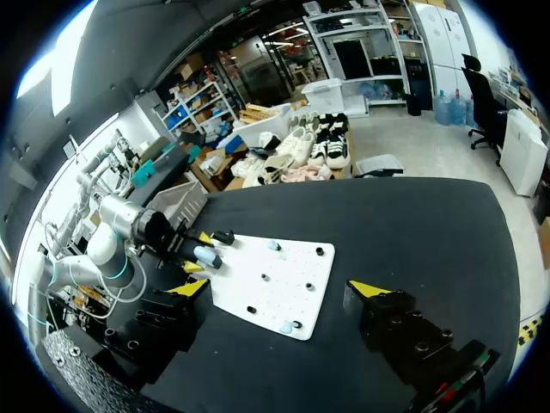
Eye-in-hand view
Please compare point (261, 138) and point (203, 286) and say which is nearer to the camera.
point (203, 286)

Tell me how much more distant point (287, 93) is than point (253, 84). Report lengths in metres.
0.75 metres

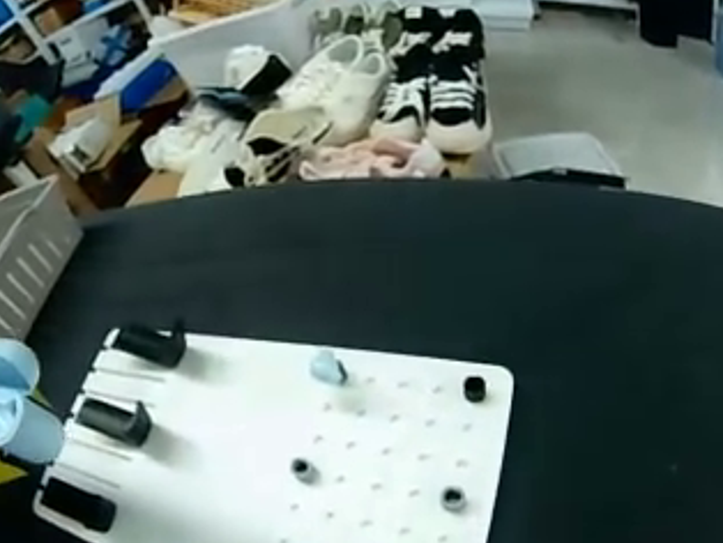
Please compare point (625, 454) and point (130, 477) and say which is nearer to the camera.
point (625, 454)

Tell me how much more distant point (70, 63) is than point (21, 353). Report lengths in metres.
2.89 metres

